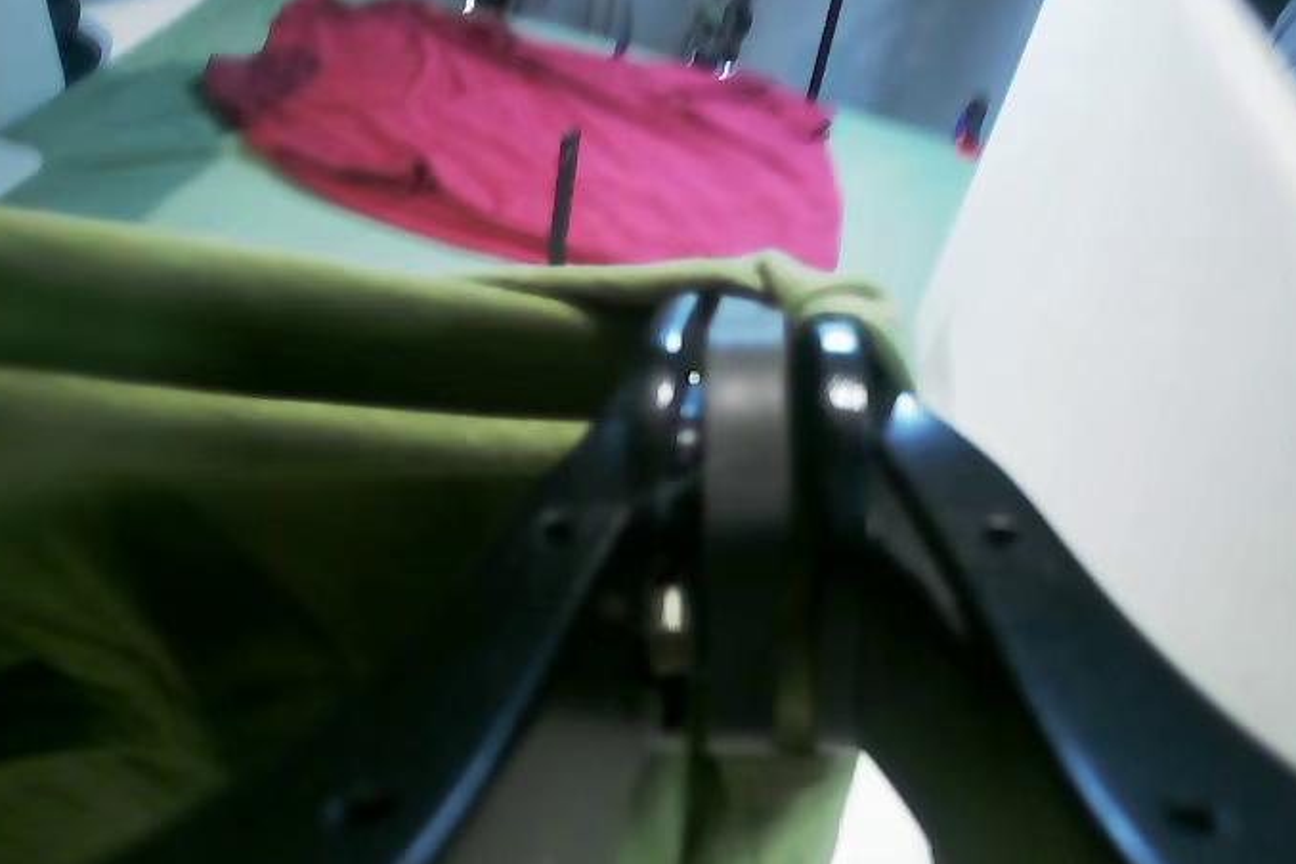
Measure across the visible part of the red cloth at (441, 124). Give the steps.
Actual span: about 70.3 cm
Opposite edges: (210, 72), (840, 214)
Span in the image = sqrt((840 - 210)^2 + (214 - 72)^2) = 646 px
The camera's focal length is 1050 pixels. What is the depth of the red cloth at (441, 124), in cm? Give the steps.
Distance = focal length * actual span / span in the image = 1050 * 70.3 / 646 = 114.3 cm
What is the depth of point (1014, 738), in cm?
6.8
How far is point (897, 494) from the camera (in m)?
0.089
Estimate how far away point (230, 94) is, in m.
1.090
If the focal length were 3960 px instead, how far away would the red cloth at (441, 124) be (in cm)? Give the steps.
Distance = focal length * actual span / span in the image = 3960 * 70.3 / 646 = 430.9 cm
